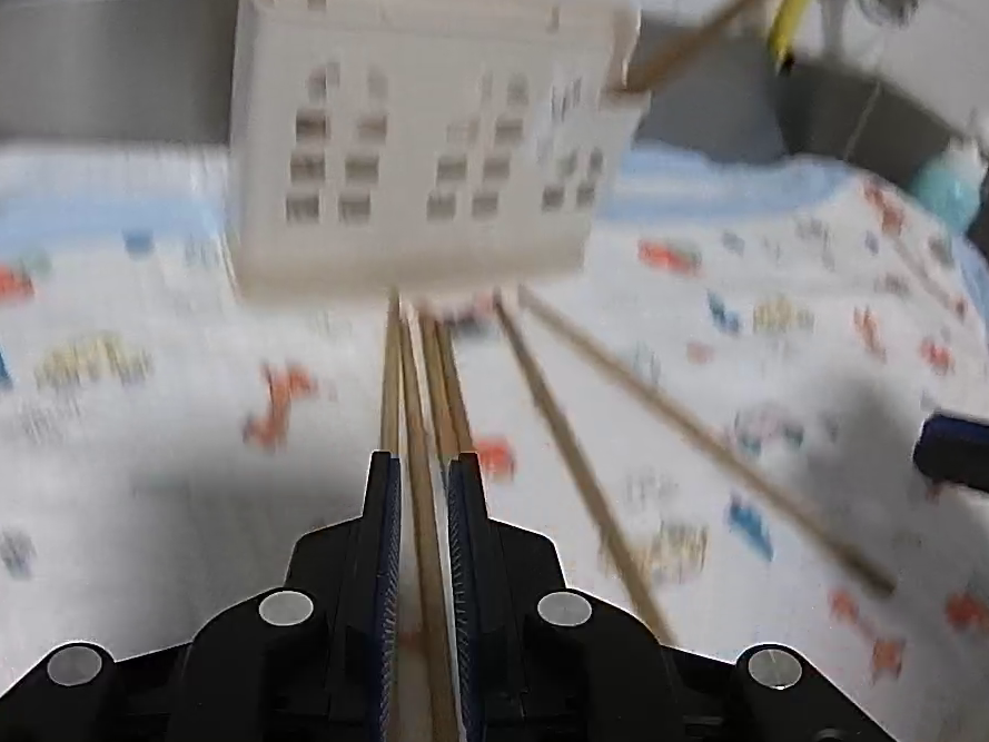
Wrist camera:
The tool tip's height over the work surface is 10.4 centimetres.
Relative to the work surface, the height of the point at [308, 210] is 5.0 centimetres.
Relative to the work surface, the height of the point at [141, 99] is 4.9 centimetres.
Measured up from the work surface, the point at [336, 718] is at 13.3 centimetres.
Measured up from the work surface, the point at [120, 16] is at 9.7 centimetres.
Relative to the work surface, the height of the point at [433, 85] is 11.1 centimetres.
